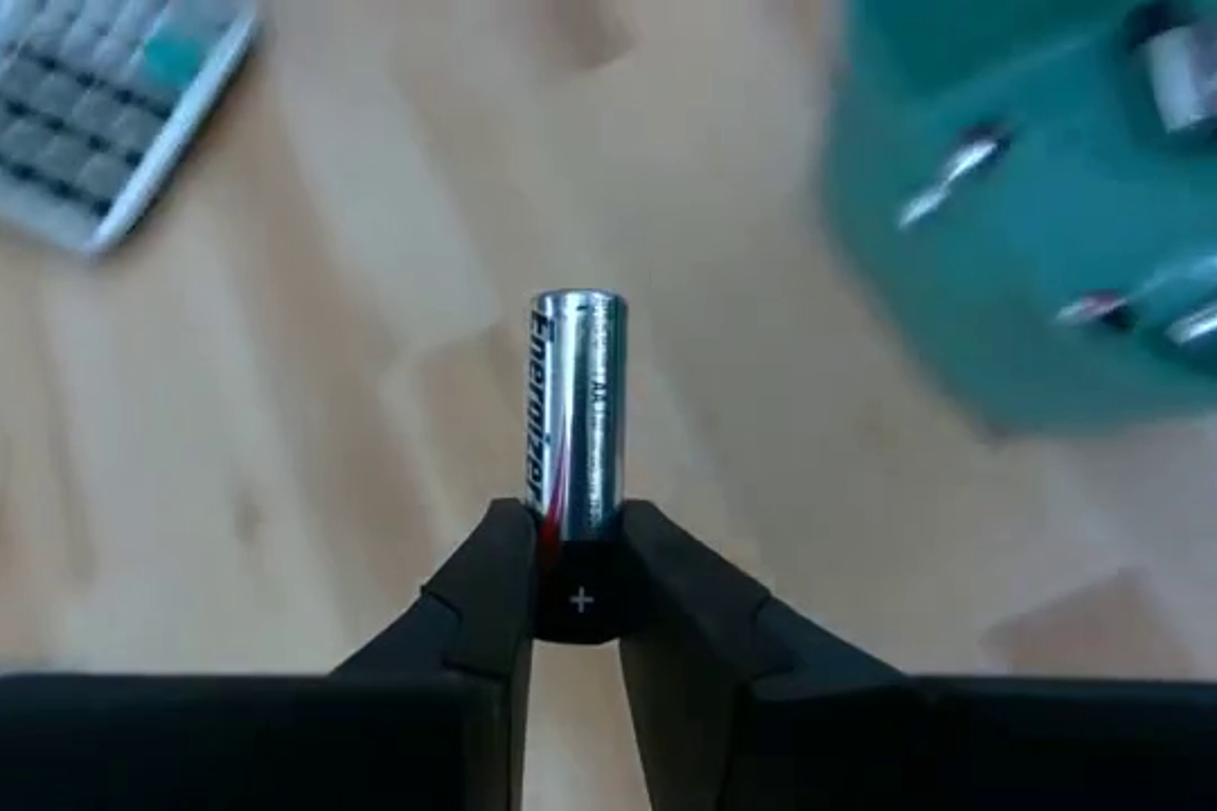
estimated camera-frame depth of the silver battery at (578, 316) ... 9 cm
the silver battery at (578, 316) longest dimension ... 3 cm
